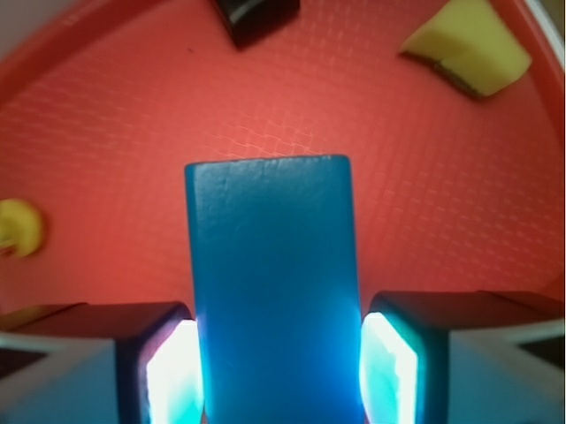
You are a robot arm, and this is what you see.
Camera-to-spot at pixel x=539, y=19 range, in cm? 16.9
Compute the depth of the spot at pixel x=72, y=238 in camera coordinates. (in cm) 17.2
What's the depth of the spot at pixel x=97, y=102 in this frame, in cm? 16.8
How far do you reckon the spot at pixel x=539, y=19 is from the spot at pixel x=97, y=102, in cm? 29.8
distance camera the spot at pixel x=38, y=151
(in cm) 16.9
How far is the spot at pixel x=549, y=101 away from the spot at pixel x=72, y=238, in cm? 31.2
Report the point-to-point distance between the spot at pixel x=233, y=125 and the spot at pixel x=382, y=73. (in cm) 9.3
